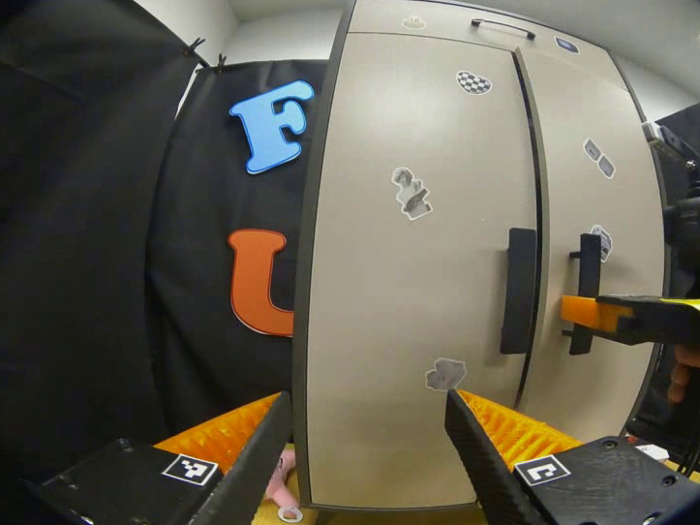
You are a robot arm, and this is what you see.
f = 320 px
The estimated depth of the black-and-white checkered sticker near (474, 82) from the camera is 17.6 cm.
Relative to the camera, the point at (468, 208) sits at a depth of 17.1 cm.
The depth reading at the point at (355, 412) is 17.1 cm.
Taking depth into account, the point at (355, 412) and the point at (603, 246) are 20.8 cm apart.
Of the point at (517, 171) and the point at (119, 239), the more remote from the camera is the point at (119, 239).
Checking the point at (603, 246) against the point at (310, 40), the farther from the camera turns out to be the point at (310, 40).
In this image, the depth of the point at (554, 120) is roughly 16.8 cm.
